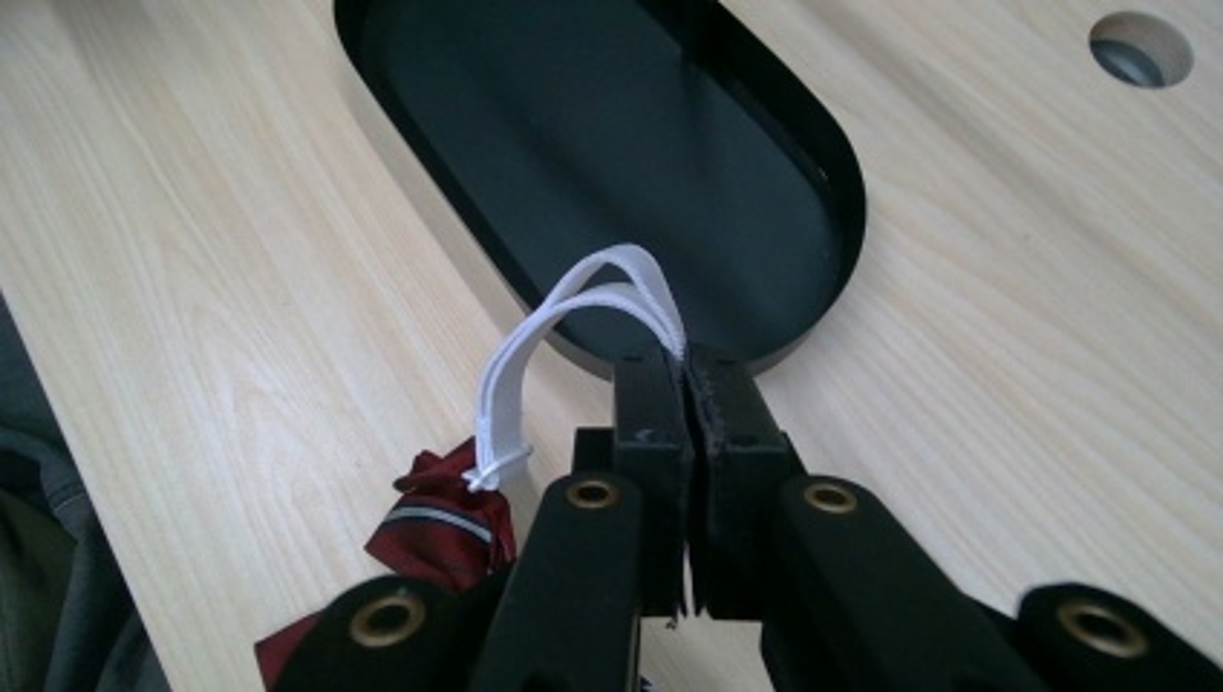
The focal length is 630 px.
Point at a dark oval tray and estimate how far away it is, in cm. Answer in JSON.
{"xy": [610, 122], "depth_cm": 30.2}
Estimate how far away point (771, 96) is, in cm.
29.5
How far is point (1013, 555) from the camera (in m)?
0.238
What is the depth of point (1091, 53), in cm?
31.6
